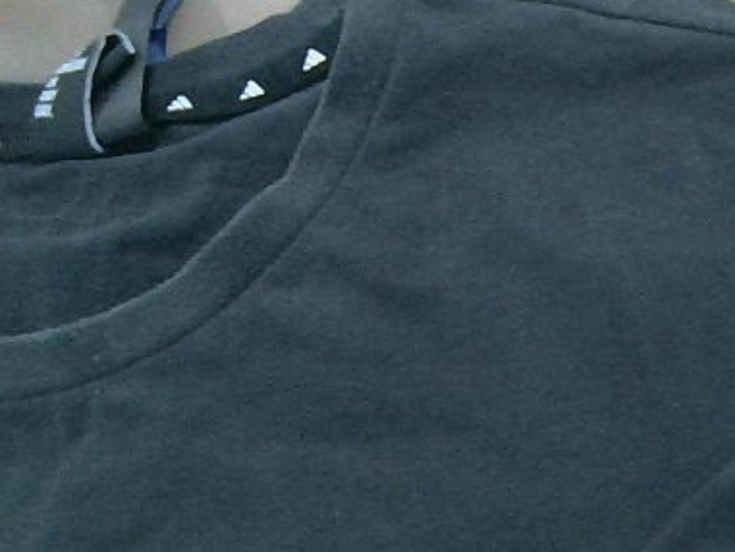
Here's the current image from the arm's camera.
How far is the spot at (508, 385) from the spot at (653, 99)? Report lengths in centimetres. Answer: 8.2 centimetres.
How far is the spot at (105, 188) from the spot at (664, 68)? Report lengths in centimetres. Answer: 15.0 centimetres.
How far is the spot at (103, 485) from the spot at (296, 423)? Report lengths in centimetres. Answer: 4.8 centimetres.
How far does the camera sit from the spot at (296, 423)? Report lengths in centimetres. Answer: 20.9 centimetres.
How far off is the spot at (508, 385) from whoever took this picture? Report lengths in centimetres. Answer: 20.0 centimetres.
